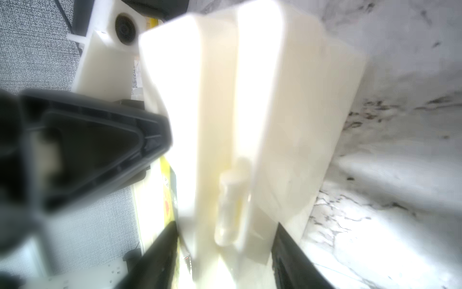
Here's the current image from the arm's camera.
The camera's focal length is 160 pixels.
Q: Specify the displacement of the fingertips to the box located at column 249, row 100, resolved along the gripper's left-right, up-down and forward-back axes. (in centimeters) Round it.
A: right: 1 centimeter, up: 8 centimeters, back: 1 centimeter
